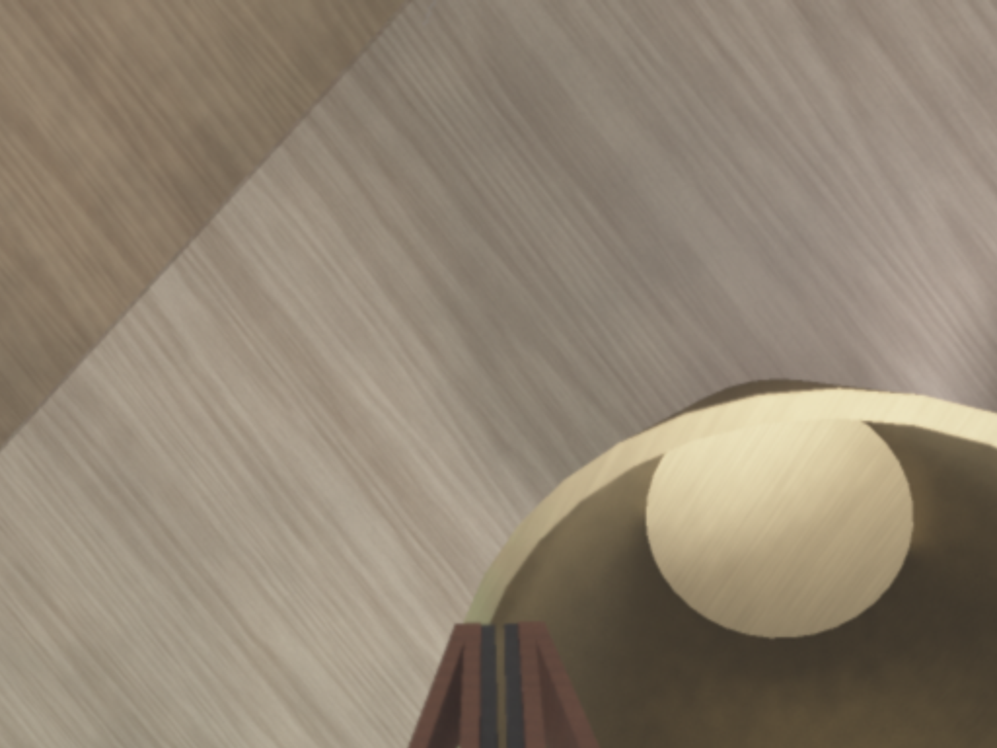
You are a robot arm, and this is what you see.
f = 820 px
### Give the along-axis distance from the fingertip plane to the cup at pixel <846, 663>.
5.8 cm

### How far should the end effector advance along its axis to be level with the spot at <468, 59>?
12.1 cm

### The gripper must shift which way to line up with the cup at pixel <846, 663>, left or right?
right

